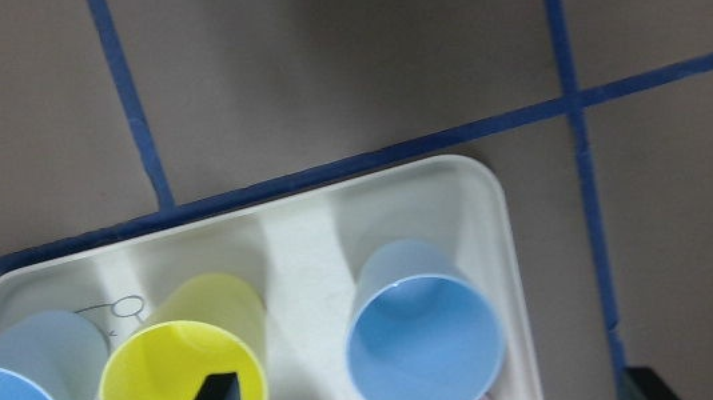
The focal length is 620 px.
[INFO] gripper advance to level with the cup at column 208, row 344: 18.4 centimeters
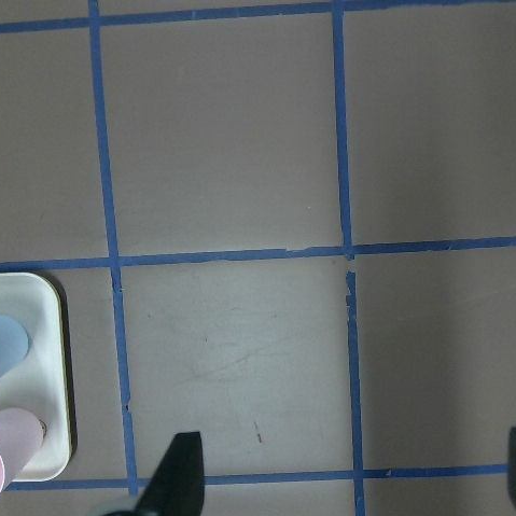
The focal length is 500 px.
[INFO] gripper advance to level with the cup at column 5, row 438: 28.5 centimeters
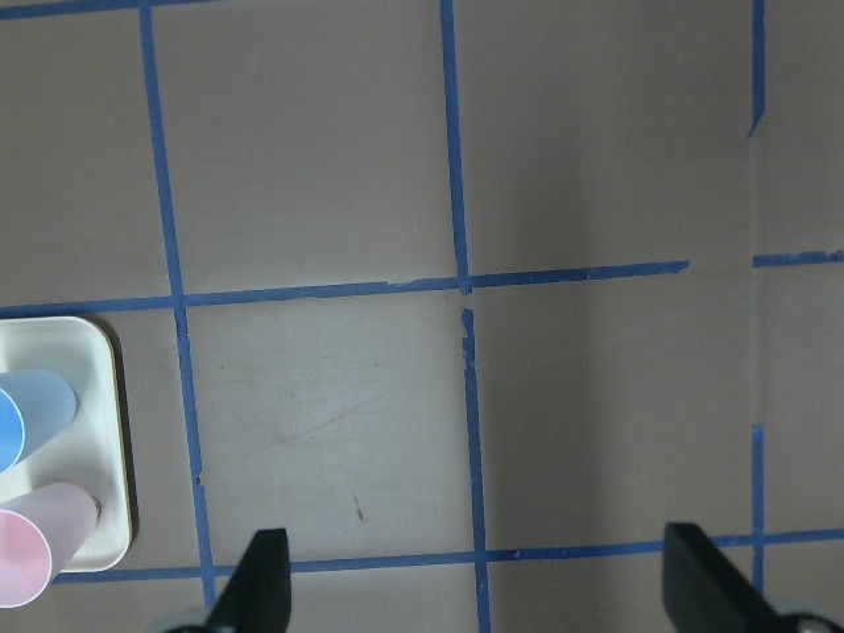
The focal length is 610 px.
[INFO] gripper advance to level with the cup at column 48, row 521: 28.5 centimeters
